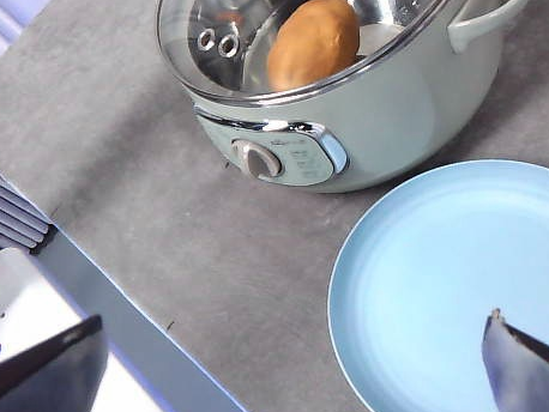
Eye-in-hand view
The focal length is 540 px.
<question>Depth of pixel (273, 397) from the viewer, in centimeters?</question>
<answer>39.3 centimeters</answer>
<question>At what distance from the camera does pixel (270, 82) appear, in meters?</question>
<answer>0.418 meters</answer>
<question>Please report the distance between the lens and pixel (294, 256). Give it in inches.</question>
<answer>17.4 inches</answer>
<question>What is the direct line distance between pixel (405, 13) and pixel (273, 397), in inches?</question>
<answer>12.9 inches</answer>
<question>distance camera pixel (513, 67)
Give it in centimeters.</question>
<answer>43.5 centimeters</answer>
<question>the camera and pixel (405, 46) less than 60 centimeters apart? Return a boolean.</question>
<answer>True</answer>
